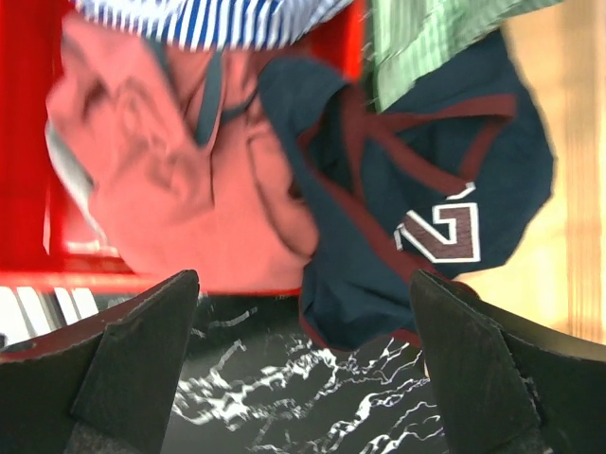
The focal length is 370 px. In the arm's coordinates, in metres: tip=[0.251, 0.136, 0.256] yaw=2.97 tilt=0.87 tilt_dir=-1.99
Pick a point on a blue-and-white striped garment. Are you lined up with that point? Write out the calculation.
Blue-and-white striped garment: at (187, 24)
Spot straight below the gripper: (256, 251)
Gap right in the image: about -0.047 m
Gap up in the image: about 0.172 m
Image right, in the arm's axes = (cos(yaw), sin(yaw)) = (cos(2.97), sin(2.97)) = (-0.985, 0.171)
Image up, in the arm's axes = (-sin(yaw), cos(yaw)) = (-0.171, -0.985)
Move = gap right * image right + gap up * image up = -0.047 * (-0.985, 0.171) + 0.172 * (-0.171, -0.985) = (0.017, -0.177) m
Goal = tip + move = (0.251, 0.136) + (0.017, -0.177) = (0.268, -0.041) m
Distance to move = sqrt(0.017^2 + (-0.177)^2) = 0.178 m
Lined up (within 0.02 m)? 0.178 >= 0.02, so no
